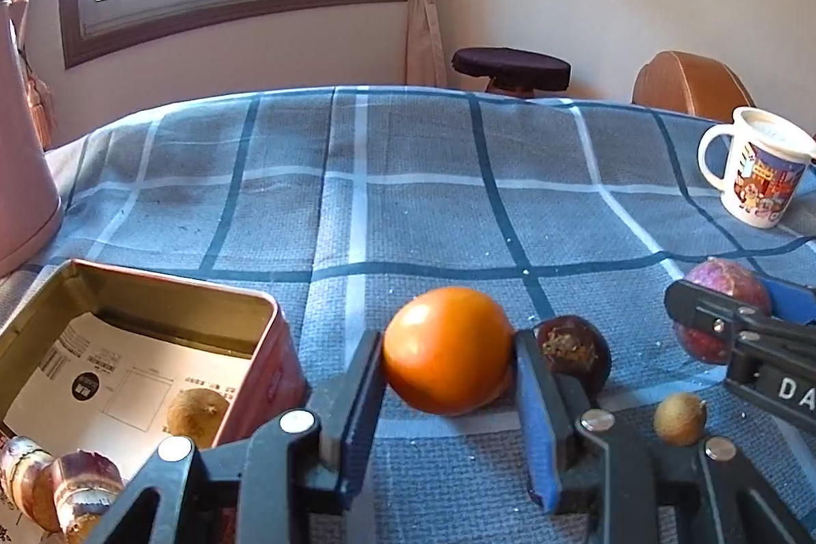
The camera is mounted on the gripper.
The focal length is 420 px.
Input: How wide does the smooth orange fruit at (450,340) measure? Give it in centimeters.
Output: The smooth orange fruit at (450,340): about 3.4 cm.
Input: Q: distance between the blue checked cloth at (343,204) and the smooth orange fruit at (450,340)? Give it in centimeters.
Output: Roughly 20.5 cm.
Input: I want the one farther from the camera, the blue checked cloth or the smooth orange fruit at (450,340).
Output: That would be the blue checked cloth.
